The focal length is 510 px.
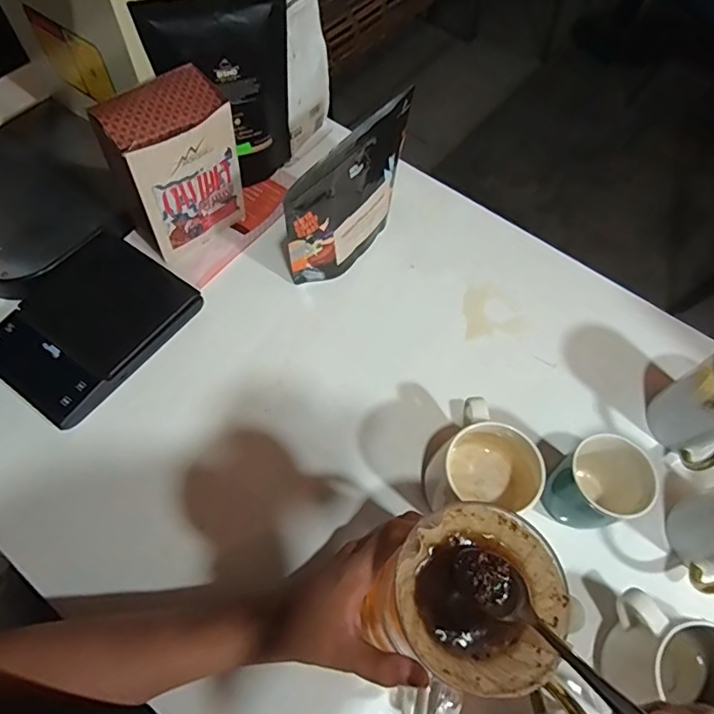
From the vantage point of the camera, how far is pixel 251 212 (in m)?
0.604

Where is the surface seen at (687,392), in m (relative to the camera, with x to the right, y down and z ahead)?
(0.296, 0.032, 0.452)

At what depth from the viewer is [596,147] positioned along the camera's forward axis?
2386mm

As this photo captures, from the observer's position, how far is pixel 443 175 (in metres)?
2.003

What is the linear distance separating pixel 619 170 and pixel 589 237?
0.324 metres

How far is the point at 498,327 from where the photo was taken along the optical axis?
21.51 inches

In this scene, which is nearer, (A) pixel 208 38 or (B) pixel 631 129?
(A) pixel 208 38

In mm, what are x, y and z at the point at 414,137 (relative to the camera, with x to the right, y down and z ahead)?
(291, -1105, 2547)

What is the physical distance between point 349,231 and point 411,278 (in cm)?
9.0

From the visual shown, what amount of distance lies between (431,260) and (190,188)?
0.269m

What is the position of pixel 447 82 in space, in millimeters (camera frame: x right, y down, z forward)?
(433, -1315, 2422)

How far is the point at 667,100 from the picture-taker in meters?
2.214

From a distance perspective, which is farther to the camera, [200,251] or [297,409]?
[200,251]

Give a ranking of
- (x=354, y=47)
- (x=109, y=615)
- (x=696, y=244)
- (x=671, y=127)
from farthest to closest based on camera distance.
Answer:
(x=671, y=127), (x=696, y=244), (x=354, y=47), (x=109, y=615)

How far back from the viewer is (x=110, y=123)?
0.425m

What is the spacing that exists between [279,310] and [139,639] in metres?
0.319

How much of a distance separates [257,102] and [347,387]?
1.033 feet

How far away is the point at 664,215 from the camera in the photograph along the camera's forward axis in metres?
2.227

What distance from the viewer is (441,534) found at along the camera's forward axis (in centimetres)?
29.6

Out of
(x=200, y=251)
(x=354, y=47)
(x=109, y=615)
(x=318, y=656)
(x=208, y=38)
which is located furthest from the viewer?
(x=354, y=47)

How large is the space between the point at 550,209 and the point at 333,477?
5.532 feet

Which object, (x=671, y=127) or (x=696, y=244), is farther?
(x=671, y=127)

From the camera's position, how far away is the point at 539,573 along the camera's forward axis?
0.286 m
